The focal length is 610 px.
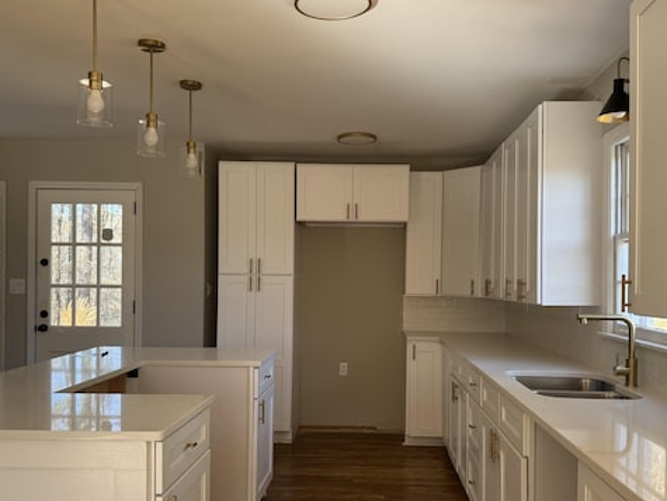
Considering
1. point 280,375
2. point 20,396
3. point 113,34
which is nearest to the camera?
point 20,396

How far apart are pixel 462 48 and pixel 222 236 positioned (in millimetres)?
2665

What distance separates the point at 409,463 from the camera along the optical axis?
14.4 ft

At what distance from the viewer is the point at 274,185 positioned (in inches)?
193

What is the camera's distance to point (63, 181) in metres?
5.03

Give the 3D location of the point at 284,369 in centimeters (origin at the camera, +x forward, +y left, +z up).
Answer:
(477, 38, -93)

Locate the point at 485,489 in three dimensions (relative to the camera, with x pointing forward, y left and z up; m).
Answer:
(2.91, -0.74, -1.17)

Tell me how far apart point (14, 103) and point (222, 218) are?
5.23 feet

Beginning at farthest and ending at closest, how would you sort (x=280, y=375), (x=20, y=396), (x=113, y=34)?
(x=280, y=375)
(x=113, y=34)
(x=20, y=396)

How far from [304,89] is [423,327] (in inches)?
98.8

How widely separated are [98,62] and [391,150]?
2517 mm

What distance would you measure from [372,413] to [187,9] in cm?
389

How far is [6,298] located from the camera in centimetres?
504

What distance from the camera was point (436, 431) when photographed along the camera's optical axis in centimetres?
477

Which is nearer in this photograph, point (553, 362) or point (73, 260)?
point (553, 362)

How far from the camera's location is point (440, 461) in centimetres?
444

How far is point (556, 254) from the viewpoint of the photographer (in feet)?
9.73

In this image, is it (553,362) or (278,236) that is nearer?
(553,362)

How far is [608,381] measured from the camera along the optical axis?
268 cm

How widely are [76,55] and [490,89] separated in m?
2.16

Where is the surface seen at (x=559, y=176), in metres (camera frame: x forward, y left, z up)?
(2.97, -1.11, 0.36)

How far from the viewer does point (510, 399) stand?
7.69ft
